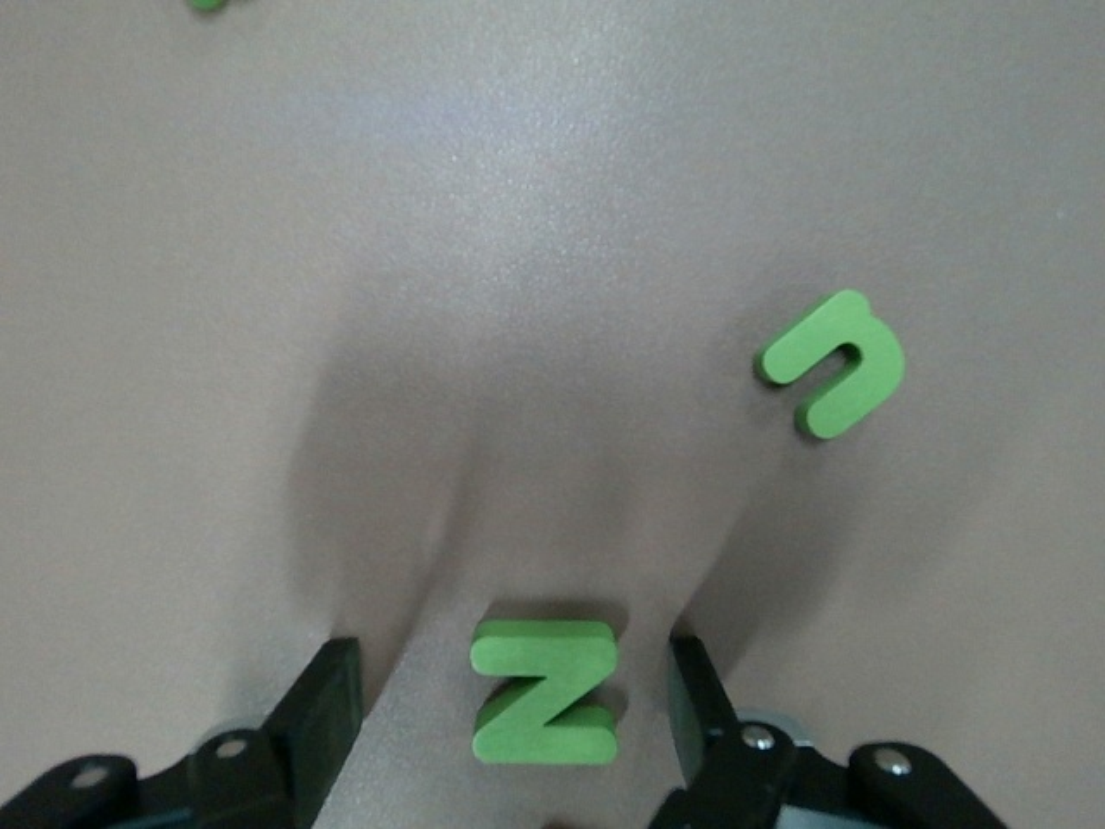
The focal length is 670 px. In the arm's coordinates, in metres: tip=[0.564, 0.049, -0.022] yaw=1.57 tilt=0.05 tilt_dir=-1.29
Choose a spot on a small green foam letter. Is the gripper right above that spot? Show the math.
Small green foam letter: pixel (555, 660)
Where the gripper would land: (512, 660)
Error right in the image ≈ 0.011 m
Error up in the image ≈ 0.011 m
Image right, in the arm's axes = (cos(yaw), sin(yaw)) = (cos(1.57), sin(1.57)) = (0.001, 1.000)
Image up, in the arm's axes = (-sin(yaw), cos(yaw)) = (-1.000, 0.001)
Move = error right × image right + error up × image up = 0.011 × (0.001, 1.000) + 0.011 × (-1.000, 0.001) = (-0.011, 0.011) m
New position = tip + move = (0.564, 0.049) + (-0.011, 0.011) = (0.553, 0.060) m
Distance to move = √((-0.011)² + 0.011²) = 0.016 m
Lined up (within 0.02 m)? 0.016 < 0.02, so yes
